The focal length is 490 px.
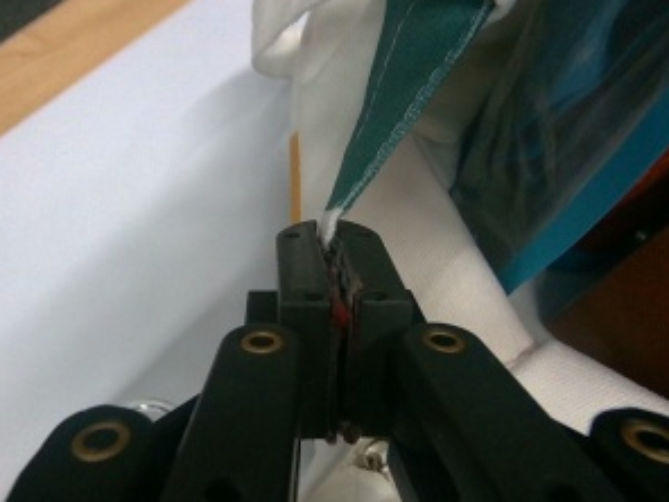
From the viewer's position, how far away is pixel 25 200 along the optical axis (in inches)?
8.07

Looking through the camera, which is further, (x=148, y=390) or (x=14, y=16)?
(x=14, y=16)

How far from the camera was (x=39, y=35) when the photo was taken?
10.66 inches

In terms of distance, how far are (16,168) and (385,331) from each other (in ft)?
0.686

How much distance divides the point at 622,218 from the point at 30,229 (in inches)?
8.65

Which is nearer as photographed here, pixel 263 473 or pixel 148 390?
pixel 263 473

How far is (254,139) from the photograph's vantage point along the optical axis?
217 mm

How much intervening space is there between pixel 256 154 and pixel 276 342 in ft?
0.502

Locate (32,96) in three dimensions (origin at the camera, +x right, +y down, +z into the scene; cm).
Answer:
(-16.6, -8.6, 25.2)

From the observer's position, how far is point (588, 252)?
0.175 m

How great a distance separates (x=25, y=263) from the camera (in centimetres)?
19.3

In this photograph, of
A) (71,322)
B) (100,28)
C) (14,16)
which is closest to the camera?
(71,322)

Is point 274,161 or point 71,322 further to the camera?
point 274,161

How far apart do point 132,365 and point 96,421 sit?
12.8cm

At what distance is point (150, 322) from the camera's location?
18.3cm

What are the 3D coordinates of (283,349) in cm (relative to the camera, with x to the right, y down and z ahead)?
(-0.8, 1.4, 7.2)

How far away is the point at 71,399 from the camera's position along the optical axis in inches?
6.75

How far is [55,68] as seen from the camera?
0.260 m

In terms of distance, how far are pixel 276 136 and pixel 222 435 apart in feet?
0.581

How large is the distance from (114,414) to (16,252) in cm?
17.4

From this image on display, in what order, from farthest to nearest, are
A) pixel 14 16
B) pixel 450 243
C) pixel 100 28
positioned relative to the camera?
pixel 14 16
pixel 100 28
pixel 450 243

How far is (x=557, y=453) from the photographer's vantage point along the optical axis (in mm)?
57

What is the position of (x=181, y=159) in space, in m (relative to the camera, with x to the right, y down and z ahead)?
(-0.068, -0.041, 0.213)
